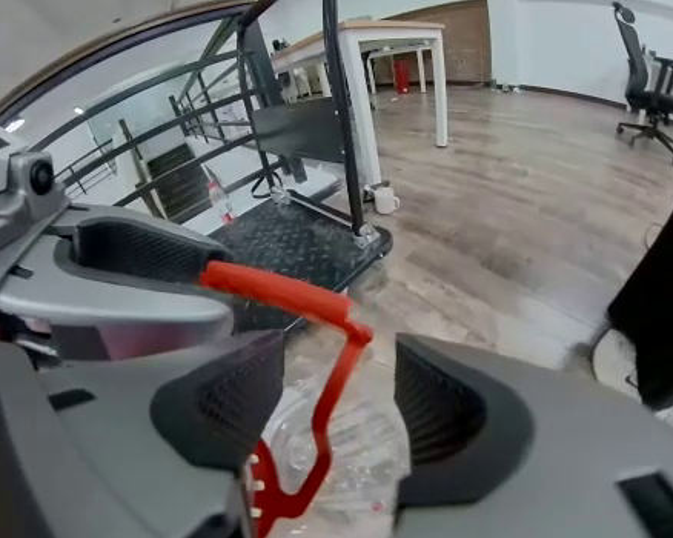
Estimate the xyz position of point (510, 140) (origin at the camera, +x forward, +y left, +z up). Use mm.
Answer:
(1167, -1186, 805)

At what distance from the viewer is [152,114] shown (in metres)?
4.270

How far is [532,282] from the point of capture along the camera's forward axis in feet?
1.876

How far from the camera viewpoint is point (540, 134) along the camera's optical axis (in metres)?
1.158

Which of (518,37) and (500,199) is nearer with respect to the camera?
(500,199)

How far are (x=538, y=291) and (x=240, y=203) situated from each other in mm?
1285

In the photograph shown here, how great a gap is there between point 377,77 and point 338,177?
4190 millimetres

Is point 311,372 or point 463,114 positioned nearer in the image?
point 311,372

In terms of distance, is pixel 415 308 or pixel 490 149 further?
pixel 490 149

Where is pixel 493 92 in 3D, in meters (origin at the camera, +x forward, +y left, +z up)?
(2.188, -2.191, 2.285)

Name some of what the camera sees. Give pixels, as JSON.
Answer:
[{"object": "jug", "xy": [363, 443]}]

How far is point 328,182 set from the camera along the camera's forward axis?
1.123 metres

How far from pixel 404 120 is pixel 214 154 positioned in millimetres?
1845

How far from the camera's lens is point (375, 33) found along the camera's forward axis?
0.597 meters

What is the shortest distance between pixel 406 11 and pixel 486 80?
6.101 feet

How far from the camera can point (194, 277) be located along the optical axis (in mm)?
132

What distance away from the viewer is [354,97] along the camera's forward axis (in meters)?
0.738

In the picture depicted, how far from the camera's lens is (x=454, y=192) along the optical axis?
93.8 cm
